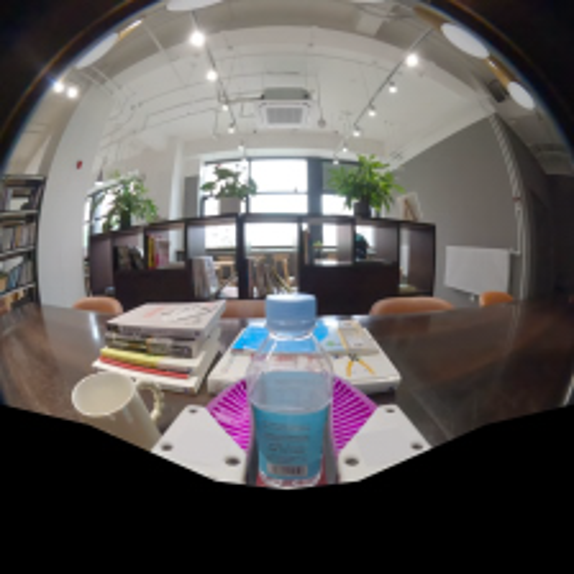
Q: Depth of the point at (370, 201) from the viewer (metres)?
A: 1.53 m.
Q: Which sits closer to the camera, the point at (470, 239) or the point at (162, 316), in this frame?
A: The point at (162, 316).
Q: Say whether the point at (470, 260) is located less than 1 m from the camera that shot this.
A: No.
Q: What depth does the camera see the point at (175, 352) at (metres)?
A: 0.33 m.
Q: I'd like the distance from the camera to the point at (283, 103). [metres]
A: 2.40 m.
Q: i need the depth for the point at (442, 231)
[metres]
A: 3.32 m.
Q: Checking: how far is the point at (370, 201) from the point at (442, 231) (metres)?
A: 2.87 m.
